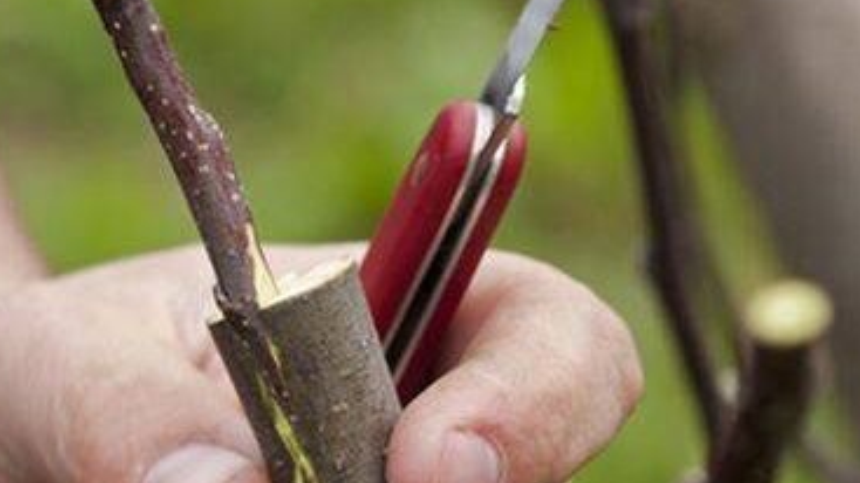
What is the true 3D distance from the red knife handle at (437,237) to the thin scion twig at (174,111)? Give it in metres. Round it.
around 0.09 meters
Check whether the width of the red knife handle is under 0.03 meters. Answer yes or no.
yes
